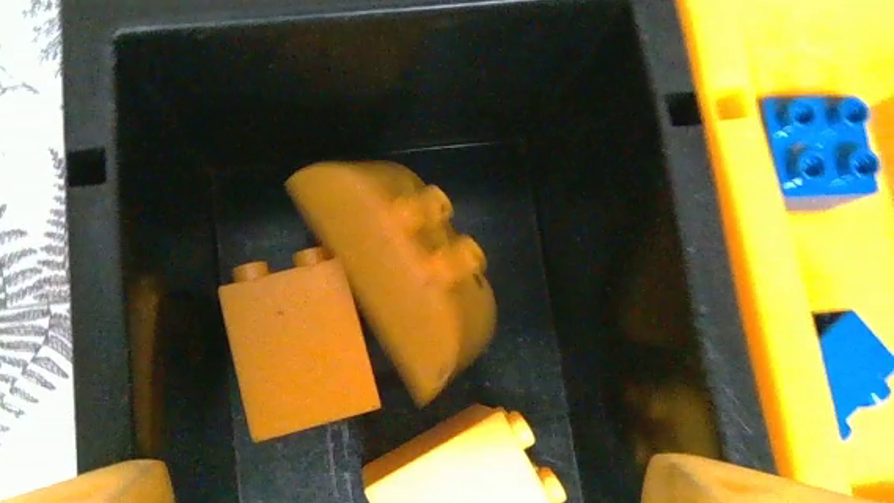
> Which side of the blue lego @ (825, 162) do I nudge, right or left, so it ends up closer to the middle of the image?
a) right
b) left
a
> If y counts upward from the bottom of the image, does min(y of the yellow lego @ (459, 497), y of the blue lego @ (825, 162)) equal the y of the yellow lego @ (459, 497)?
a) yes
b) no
a
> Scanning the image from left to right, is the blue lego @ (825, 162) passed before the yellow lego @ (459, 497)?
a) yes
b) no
b
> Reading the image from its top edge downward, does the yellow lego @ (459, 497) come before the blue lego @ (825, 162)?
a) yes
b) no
b
